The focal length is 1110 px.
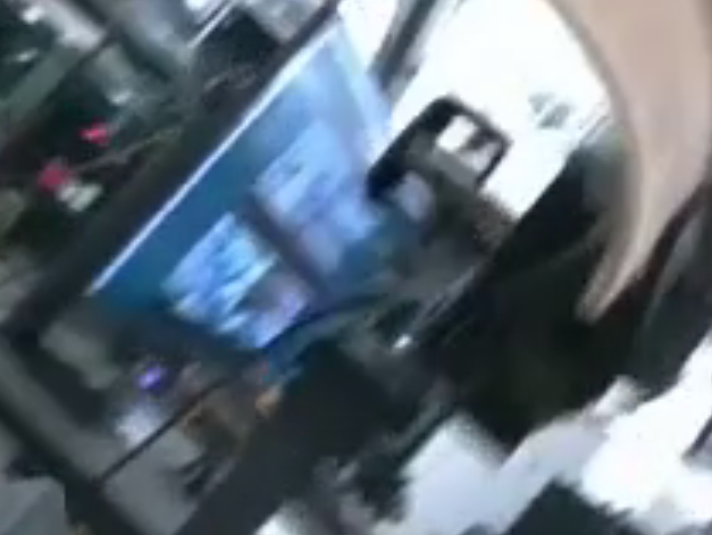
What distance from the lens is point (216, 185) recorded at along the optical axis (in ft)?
4.093

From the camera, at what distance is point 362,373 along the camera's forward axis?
75.8cm

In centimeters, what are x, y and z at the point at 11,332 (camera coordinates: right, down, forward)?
(-39.6, 7.5, 125.0)

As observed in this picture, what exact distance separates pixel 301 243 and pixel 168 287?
0.862 feet

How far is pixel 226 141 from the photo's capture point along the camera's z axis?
1205 millimetres

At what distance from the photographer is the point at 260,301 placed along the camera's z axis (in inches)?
61.84

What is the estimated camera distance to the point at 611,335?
363 mm

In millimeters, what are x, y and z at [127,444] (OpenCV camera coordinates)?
(-277, 214, 1316)

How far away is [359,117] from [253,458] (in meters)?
0.726

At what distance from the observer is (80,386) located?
1.230 metres

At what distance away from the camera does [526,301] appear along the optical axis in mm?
377

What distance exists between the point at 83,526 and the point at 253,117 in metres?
0.477

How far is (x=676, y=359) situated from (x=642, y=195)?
8.2cm

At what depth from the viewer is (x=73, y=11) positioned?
5731 mm

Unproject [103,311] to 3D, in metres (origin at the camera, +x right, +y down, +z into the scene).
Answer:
(-0.290, 0.051, 1.251)

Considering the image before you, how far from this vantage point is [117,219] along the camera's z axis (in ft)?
3.965

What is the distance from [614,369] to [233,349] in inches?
50.39
